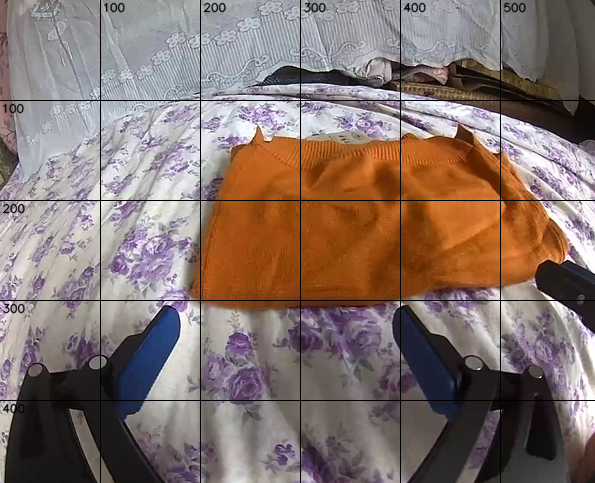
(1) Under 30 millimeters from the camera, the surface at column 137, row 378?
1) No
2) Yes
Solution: 1) No
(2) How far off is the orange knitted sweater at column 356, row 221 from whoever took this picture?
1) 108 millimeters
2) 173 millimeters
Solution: 2) 173 millimeters
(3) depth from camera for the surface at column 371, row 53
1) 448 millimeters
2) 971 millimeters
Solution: 1) 448 millimeters
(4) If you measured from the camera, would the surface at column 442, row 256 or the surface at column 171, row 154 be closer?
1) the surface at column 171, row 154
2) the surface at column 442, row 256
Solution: 2) the surface at column 442, row 256
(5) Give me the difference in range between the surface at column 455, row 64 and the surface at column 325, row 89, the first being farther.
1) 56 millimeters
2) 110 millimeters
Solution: 1) 56 millimeters
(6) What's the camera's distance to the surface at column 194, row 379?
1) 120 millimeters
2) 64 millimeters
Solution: 1) 120 millimeters
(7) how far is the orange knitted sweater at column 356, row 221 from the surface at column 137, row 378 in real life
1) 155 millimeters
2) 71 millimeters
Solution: 1) 155 millimeters
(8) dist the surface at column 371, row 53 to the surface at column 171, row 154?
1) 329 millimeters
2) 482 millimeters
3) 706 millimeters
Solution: 2) 482 millimeters
